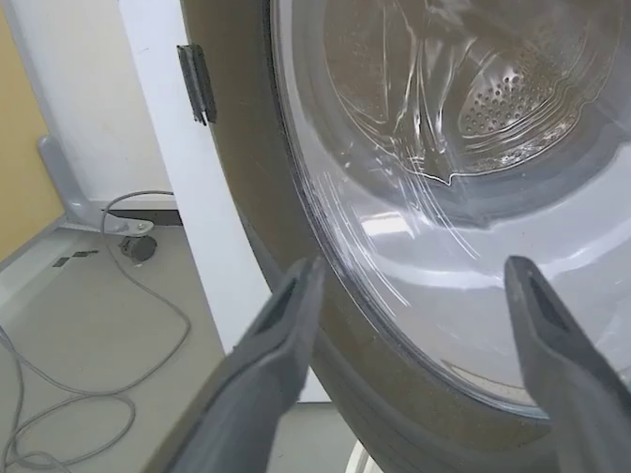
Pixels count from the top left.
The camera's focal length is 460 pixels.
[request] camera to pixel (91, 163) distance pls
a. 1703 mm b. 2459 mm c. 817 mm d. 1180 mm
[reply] d
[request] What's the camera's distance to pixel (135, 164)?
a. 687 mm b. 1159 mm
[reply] b
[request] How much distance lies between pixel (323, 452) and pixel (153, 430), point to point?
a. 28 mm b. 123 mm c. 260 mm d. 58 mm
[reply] c
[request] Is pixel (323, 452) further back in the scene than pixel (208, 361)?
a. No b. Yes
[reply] a
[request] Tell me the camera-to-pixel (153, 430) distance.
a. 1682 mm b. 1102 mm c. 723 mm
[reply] c
